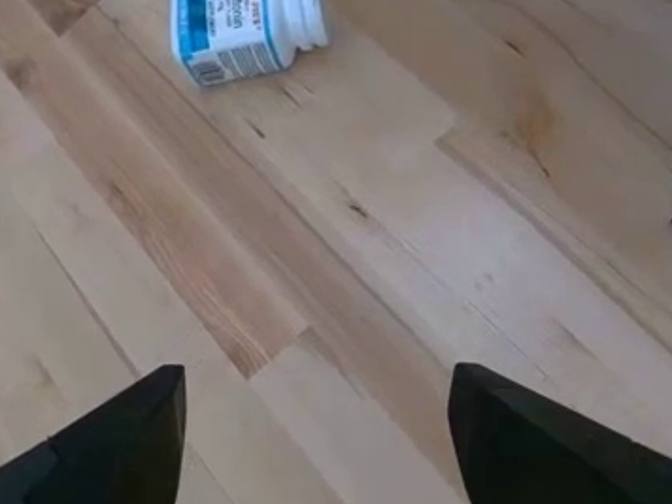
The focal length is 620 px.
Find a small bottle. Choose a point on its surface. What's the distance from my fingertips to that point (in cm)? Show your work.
Where the fingertips would meet: at (327, 394), depth ≈ 10.9 cm
Small bottle: at (246, 16), depth ≈ 32.5 cm
Ahead = object depth - fingertip depth = 32.5 - 10.9 = 21.6 cm
Right of the fingertips ≈ -2.2 cm
Down from the fingertips ≈ -16.4 cm
Distance = sqrt(ahead^2 + right^2 + down^2) = sqrt(21.6^2 + (-2.2)^2 + (-16.4)^2) = 27.2 cm
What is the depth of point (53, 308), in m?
0.362
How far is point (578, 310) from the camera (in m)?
0.284
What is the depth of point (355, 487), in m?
0.293
